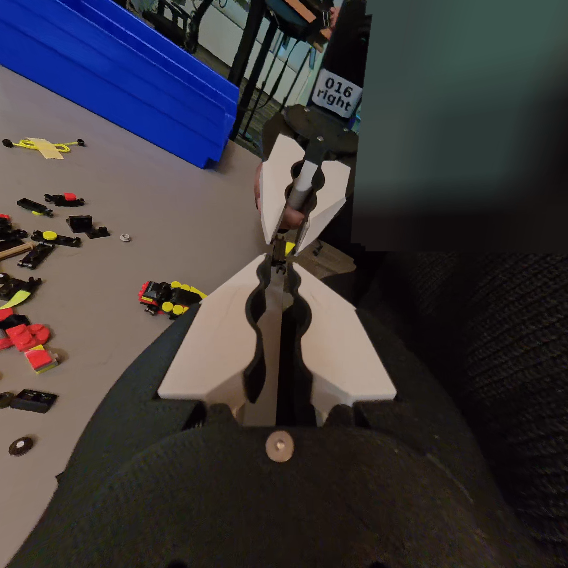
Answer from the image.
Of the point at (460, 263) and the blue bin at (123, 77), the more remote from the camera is the blue bin at (123, 77).
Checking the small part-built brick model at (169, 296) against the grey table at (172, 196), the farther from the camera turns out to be the grey table.
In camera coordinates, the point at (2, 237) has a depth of 17.6 centimetres.
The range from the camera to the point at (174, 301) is 19.4 centimetres.
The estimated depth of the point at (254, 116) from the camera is 362.3 centimetres.
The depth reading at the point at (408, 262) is 22.5 centimetres.
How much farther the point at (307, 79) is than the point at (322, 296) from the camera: 412.8 centimetres.
